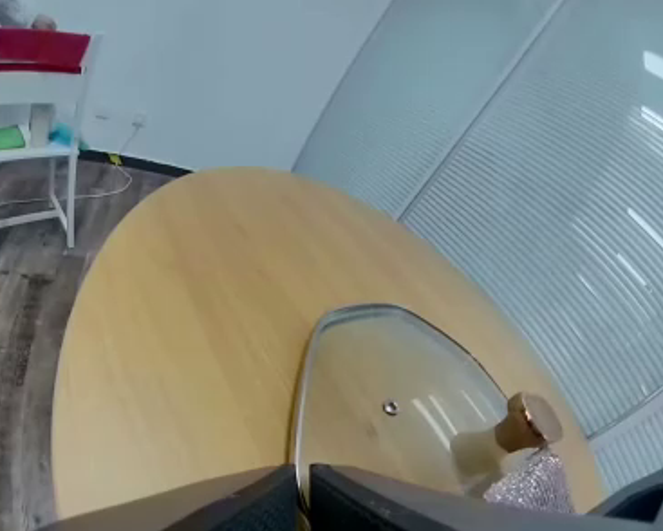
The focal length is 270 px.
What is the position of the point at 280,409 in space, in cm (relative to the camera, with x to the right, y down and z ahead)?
(-2.5, 7.2, 12.3)

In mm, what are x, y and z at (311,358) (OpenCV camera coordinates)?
(-11, 54, 152)

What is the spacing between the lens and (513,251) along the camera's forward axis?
84.0 centimetres

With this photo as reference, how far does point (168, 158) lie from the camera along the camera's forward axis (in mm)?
1776

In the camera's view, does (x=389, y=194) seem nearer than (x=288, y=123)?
Yes

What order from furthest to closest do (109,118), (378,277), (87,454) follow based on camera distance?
(109,118) > (378,277) > (87,454)

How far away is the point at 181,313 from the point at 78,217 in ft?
5.149

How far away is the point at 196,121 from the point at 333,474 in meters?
2.155

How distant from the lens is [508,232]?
866 mm

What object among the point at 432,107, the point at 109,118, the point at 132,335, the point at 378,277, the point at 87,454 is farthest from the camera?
the point at 109,118

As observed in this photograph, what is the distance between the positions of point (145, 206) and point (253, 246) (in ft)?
0.313

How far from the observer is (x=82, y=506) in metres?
0.042

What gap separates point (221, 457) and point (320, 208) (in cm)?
37.5

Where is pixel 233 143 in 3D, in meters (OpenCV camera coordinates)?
(-0.663, -0.894, 1.879)

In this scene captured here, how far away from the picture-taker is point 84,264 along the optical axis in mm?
912

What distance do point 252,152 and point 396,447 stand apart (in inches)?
83.92

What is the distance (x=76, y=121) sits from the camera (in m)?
0.750

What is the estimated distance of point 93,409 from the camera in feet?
0.225

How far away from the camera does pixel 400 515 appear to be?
2.14 inches

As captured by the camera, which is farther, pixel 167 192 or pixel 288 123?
pixel 288 123

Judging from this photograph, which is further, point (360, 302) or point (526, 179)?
point (526, 179)

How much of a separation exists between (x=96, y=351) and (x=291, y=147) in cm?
214.0

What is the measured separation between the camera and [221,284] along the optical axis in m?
0.167
